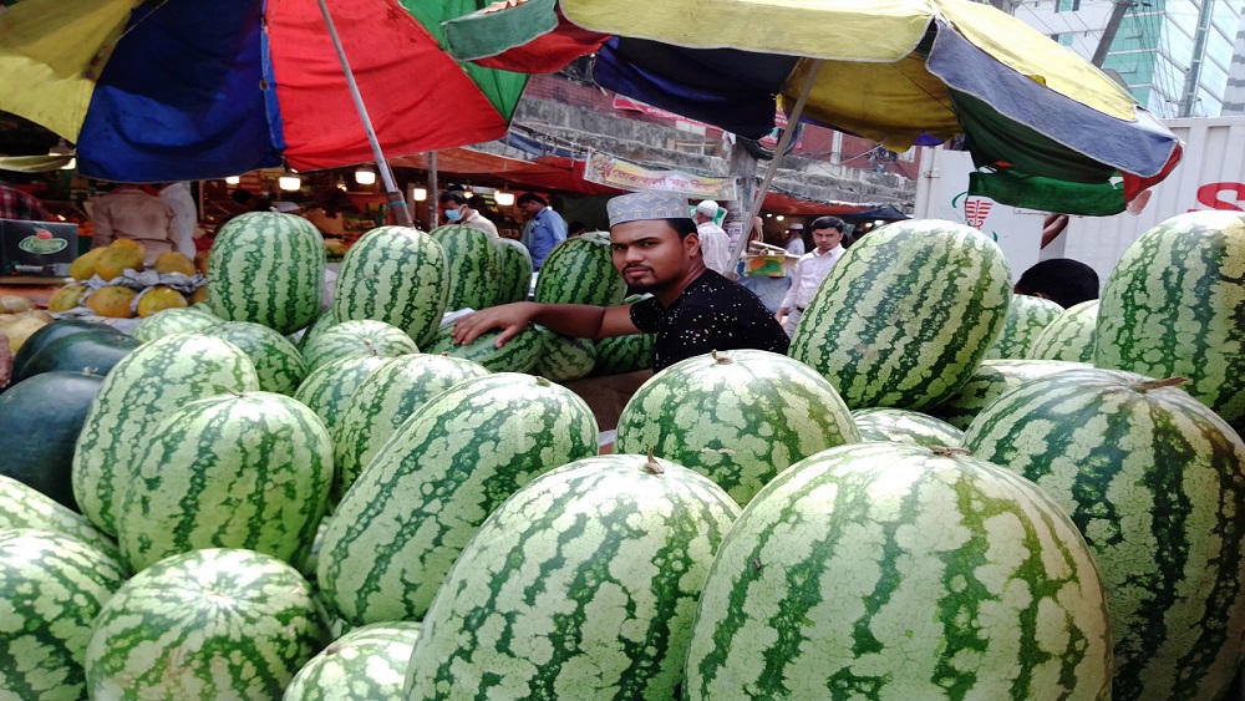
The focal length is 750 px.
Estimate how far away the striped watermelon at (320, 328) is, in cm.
364.6
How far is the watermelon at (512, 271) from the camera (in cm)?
426.2
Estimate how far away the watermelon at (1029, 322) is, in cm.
251.0
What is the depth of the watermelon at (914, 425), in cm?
164.2
